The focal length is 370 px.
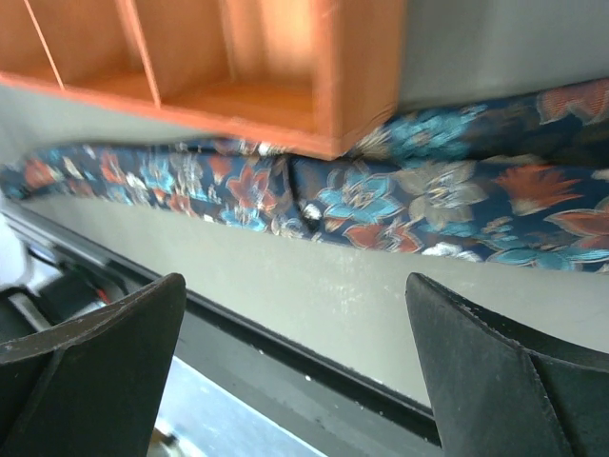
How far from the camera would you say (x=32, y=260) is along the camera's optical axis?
72.2 centimetres

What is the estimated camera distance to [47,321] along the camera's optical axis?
46.4 centimetres

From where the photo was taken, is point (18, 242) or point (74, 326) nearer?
point (74, 326)

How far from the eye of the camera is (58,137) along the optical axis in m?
0.363

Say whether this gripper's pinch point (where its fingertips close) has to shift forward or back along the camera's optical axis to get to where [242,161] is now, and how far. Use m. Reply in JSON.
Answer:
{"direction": "forward", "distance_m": 0.056}

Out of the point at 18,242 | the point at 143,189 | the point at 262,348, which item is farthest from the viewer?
the point at 18,242

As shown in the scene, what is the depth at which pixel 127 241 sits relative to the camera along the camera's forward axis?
400 millimetres

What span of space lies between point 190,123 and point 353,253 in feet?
0.359

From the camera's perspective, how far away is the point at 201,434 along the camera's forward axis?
0.656m

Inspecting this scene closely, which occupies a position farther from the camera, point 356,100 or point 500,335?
point 356,100

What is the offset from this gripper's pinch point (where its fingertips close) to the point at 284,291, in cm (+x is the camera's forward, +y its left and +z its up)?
(12.5, 1.1, -2.4)

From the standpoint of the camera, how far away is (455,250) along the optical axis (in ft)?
0.512

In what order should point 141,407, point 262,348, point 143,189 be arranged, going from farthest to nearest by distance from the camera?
1. point 262,348
2. point 143,189
3. point 141,407

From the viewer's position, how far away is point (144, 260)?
40.1 cm

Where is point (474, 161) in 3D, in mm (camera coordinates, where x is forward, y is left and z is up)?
(140, -64, 26)

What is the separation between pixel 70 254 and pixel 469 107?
570 millimetres

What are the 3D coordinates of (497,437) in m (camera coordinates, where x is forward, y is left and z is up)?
(0.082, -0.043, -0.046)

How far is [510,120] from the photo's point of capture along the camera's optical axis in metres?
0.127

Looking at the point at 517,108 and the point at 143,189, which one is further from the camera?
the point at 143,189

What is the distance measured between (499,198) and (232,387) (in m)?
0.391

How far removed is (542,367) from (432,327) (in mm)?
55

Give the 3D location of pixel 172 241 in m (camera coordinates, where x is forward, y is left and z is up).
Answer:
(0.335, 0.118, -0.009)

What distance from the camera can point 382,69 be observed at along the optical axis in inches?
5.13

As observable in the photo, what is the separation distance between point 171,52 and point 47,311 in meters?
0.453

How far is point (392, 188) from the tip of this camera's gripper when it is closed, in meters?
0.057

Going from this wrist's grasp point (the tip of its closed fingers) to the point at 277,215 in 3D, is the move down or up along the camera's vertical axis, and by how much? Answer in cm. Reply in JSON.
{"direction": "up", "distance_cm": 2.9}

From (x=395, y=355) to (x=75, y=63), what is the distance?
254 millimetres
